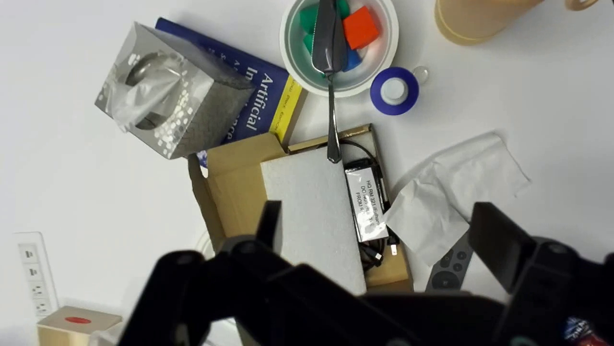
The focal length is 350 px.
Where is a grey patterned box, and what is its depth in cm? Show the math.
Position in the image: (188, 113)
Endpoints: (116, 59), (227, 130)
Size in the image = √((227 − 116)² + (130 − 59)²) = 132 px
True size ≈ 15.4 cm
Distance = focal length × true size / size in the image = 350 × 15.4 / 132 = 40.8 cm
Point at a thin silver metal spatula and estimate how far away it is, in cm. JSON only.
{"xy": [329, 58], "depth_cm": 45.2}
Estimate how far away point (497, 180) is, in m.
0.491
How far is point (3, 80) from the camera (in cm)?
61.0
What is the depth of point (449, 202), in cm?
49.4
